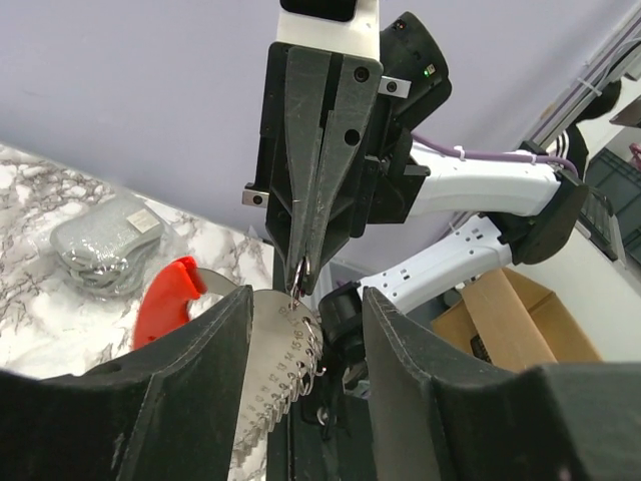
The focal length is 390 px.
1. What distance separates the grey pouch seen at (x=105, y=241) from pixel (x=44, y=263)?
Around 3 in, point to point.
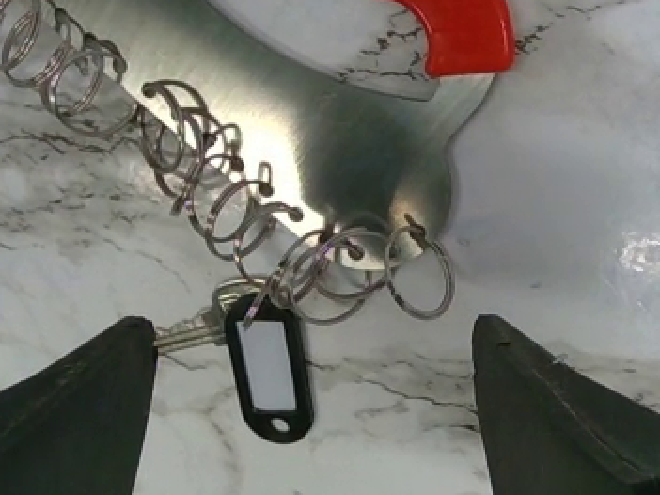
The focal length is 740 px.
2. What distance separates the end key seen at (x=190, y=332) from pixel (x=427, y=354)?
Around 3 in, point to point.
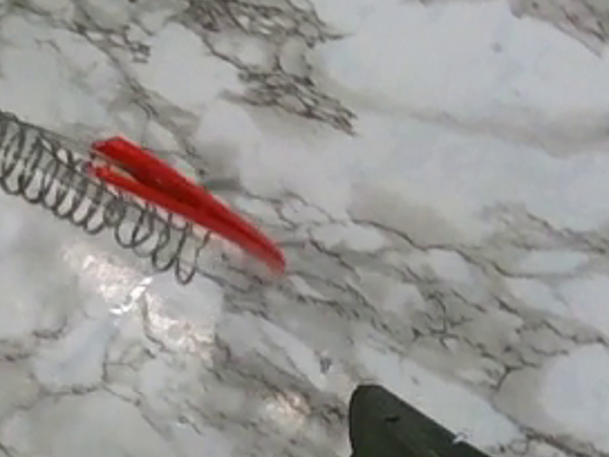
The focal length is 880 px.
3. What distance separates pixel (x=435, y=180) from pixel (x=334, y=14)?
Around 4 in, point to point.
